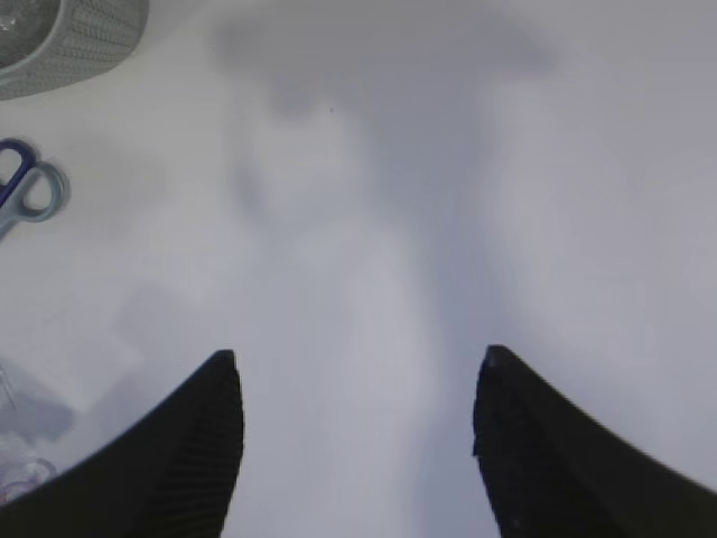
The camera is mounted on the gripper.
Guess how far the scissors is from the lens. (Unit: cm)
About 31.8 cm.
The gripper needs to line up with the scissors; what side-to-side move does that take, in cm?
Left: 18.2 cm.
